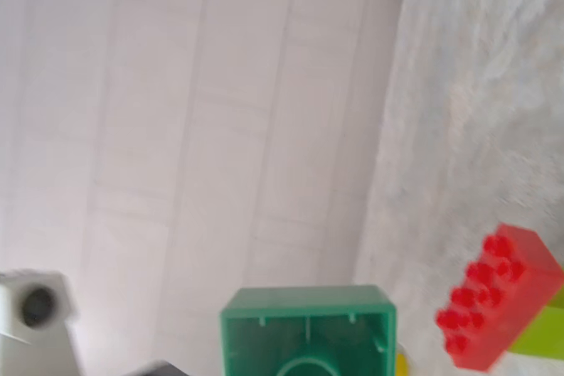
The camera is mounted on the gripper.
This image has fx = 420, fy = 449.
- i need the depth for the long red studded plastic brick
- 0.18 m.
- Before I go further, how long is the long red studded plastic brick?
- 0.07 m.
